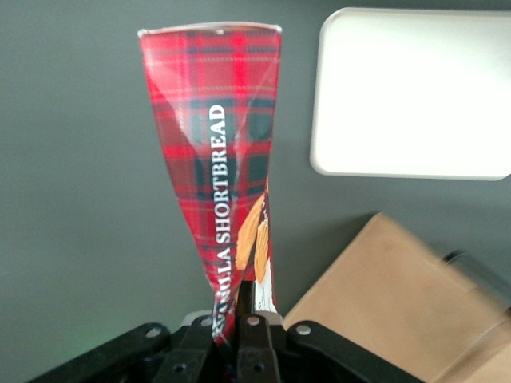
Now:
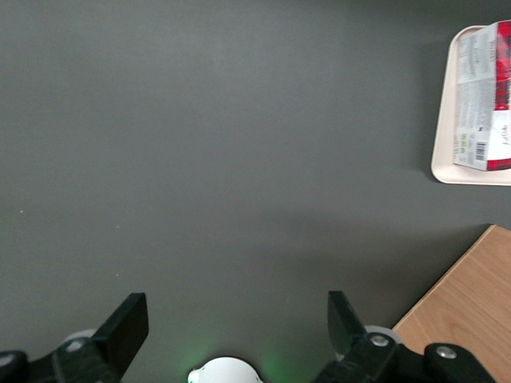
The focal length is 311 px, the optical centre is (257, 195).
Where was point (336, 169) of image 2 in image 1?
hidden
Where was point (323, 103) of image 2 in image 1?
hidden
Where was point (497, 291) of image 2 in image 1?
[361, 283]
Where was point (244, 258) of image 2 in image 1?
[131, 253]
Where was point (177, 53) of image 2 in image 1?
[28, 33]
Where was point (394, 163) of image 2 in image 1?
[275, 154]
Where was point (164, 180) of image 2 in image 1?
[35, 175]
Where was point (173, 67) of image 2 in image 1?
[27, 49]
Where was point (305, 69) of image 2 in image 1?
hidden
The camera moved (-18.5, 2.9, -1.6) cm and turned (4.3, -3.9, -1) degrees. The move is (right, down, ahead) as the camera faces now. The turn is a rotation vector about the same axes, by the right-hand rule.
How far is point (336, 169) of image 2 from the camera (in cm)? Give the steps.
In image 1: hidden, so can't triangulate
Depth ≈ 58.7 cm
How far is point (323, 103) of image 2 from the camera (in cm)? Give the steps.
In image 1: hidden, so can't triangulate
Depth ≈ 56.3 cm
